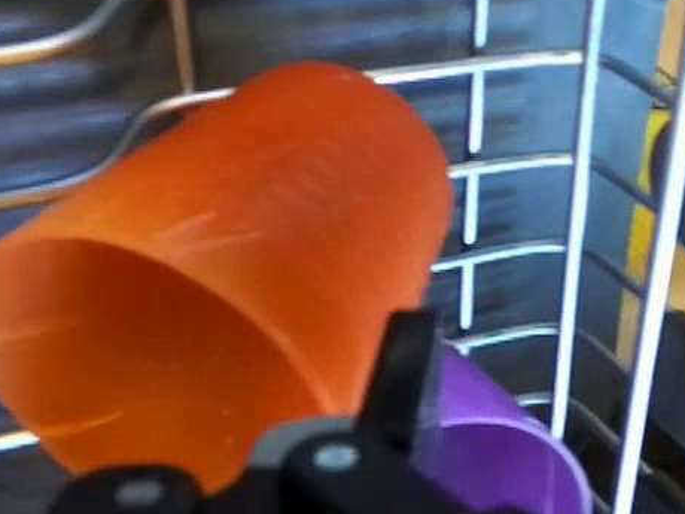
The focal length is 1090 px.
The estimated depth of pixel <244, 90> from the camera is 23.7 centimetres.
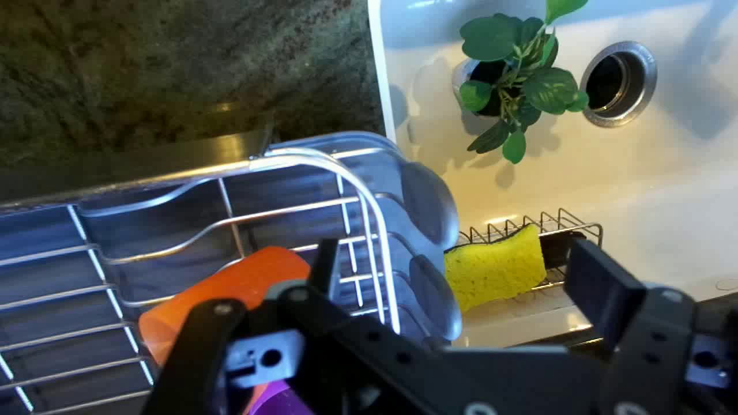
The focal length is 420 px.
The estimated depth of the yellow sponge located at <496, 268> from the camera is 43.9 centimetres.
